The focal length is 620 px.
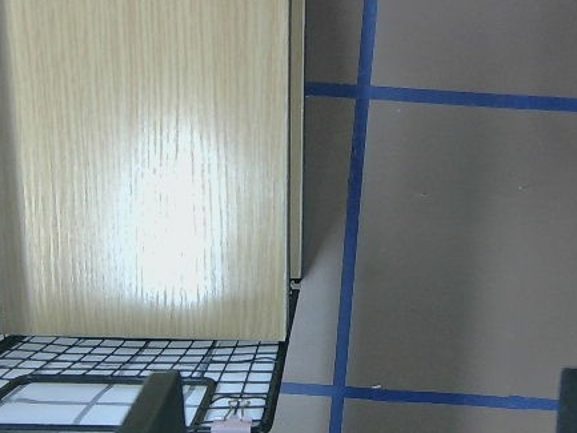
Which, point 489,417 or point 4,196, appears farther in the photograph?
point 489,417

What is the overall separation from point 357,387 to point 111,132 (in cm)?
26.6

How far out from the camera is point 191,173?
1.365 feet

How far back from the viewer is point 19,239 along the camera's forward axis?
429mm

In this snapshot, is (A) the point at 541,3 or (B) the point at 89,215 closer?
(B) the point at 89,215

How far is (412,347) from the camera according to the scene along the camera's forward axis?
0.479 meters

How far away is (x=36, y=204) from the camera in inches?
16.72

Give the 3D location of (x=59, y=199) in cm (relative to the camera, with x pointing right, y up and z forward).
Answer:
(-15.3, 1.1, 42.3)

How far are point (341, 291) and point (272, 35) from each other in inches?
7.71

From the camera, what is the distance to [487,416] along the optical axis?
1.574 ft

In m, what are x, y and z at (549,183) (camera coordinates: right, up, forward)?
(0.198, 0.025, 0.462)

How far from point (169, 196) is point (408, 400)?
24.5 centimetres

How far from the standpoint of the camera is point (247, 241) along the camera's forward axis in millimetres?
423

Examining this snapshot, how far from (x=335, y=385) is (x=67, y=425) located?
0.703ft

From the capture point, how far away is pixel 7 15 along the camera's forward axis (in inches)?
16.30

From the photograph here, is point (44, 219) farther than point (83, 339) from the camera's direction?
No

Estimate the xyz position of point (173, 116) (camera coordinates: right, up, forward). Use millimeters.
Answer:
(-75, 65, 412)

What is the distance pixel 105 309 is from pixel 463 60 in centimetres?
31.4

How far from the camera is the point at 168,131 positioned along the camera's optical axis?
413mm

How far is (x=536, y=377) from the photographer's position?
1.555 ft

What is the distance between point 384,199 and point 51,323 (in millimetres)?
256
